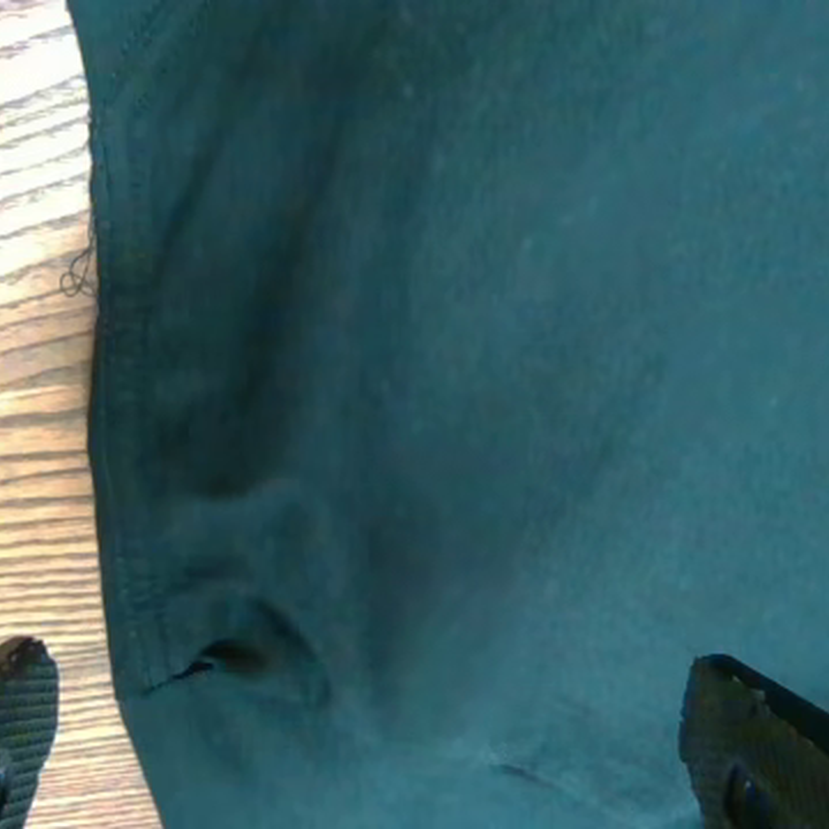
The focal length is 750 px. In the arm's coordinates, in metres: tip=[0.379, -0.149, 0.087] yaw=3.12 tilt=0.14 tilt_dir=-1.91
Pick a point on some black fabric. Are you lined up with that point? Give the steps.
Black fabric: pixel (599, 378)
Going straight down, the gripper lands at: (355, 432)
Error right in the picture ≈ 0.060 m
Error up in the picture ≈ 0.013 m
Picture right, in the arm's axes = (cos(yaw), sin(yaw)) = (cos(3.12), sin(3.12)) = (-1.000, 0.022)
Picture up, in the arm's axes = (-sin(yaw), cos(yaw)) = (-0.022, -1.000)
Move = error right · picture right + error up · picture up = 0.060 · (-1.000, 0.022) + 0.013 · (-0.022, -1.000) = (-0.060, -0.012) m
Goal = tip + move = (0.379, -0.149) + (-0.060, -0.012) = (0.319, -0.161) m
Length of the move = √((-0.060)² + (-0.012)²) = 0.061 m
Lined up (within 0.02 m)? 0.061 ≥ 0.02, so no
